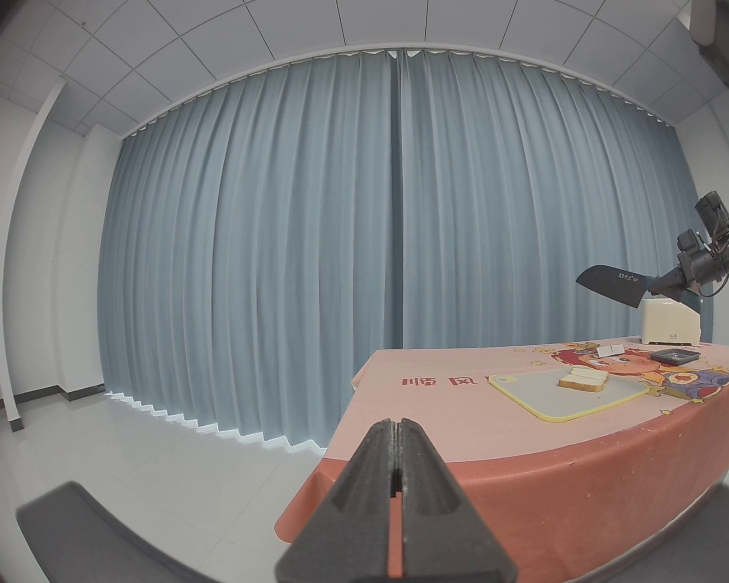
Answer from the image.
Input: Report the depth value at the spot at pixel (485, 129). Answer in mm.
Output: 1163 millimeters
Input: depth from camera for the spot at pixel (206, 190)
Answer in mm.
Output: 1403 millimeters
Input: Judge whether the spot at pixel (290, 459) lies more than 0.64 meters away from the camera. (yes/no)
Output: yes
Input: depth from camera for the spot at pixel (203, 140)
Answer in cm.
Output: 141.9 centimeters
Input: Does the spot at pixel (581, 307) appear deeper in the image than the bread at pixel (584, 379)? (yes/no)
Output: yes
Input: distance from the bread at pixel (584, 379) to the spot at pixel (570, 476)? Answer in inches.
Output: 9.8 inches
